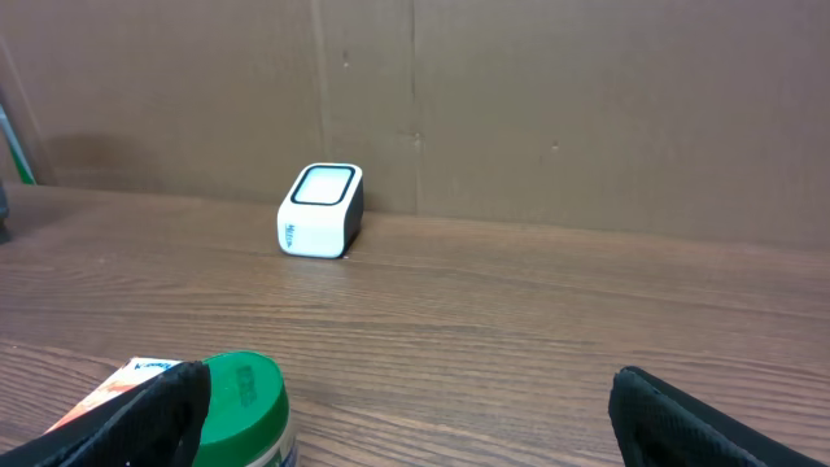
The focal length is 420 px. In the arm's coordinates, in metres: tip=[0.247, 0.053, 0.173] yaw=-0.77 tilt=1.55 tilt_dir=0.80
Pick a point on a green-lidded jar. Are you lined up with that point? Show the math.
Green-lidded jar: pixel (249, 433)
Where the gripper would land if lowered straight down: below the image
Offset right in the image ≈ -0.082 m
Offset up in the image ≈ 0.073 m
Image right, in the arm's axes = (cos(yaw), sin(yaw)) = (cos(-0.77), sin(-0.77)) = (0.718, -0.696)
Image up, in the arm's axes = (-sin(yaw), cos(yaw)) = (0.696, 0.718)
Move = offset right × image right + offset up × image up = -0.082 × (0.718, -0.696) + 0.073 × (0.696, 0.718) = (-0.008, 0.109) m
Target = tip + move = (0.247, 0.053) + (-0.008, 0.109) = (0.239, 0.162) m
Distance to move = √((-0.008)² + 0.109²) = 0.109 m
Lined up (within 0.02 m)? 0.109 ≥ 0.02, so no
